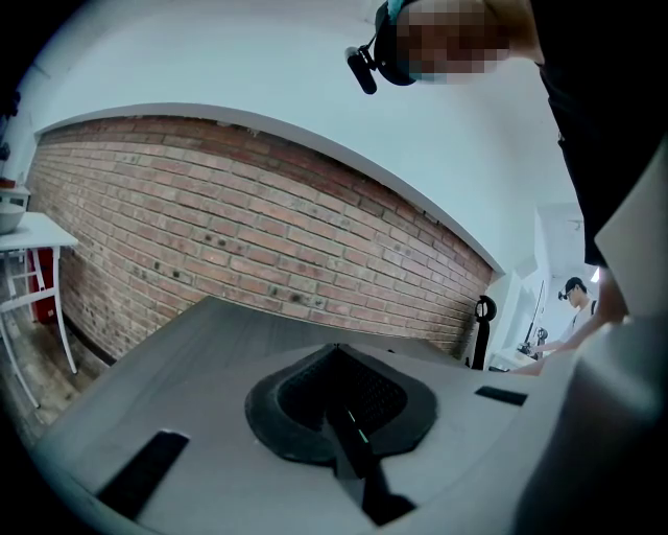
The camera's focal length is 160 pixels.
The camera is separated from the spot at (288, 326) by 55 centimeters.
Of the spot at (244, 312) and the spot at (309, 192), the shallower in depth is the spot at (244, 312).
The range from the camera to the spot at (207, 223) is 49 centimeters.
The distance between the lens and the spot at (238, 309) is 52 centimeters.
The distance between the lens and the spot at (304, 346) is 46 centimeters.
The spot at (257, 165) is at a depth of 52 centimeters.
The Euclidean distance from the spot at (309, 192) to the spot at (288, 326) measures 52 centimeters.
